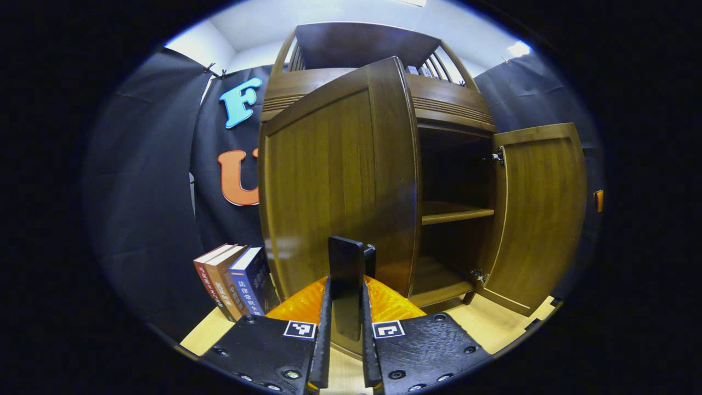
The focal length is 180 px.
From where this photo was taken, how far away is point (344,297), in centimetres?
Roughly 11.7 cm.
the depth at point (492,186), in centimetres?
Roughly 33.7 cm.
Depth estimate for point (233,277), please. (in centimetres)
Roughly 29.0 cm.
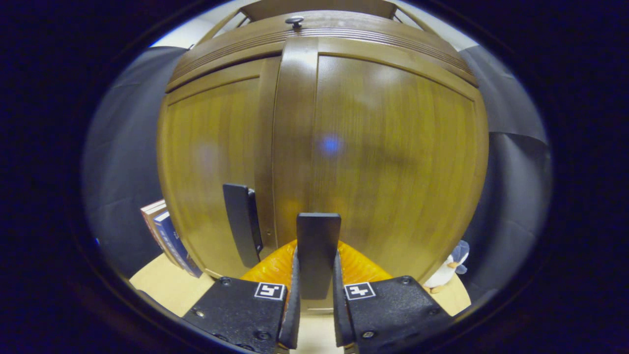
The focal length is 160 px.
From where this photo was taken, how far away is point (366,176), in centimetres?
Roughly 16.3 cm.
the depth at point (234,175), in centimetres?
Roughly 18.2 cm.
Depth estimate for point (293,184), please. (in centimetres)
Roughly 16.8 cm.
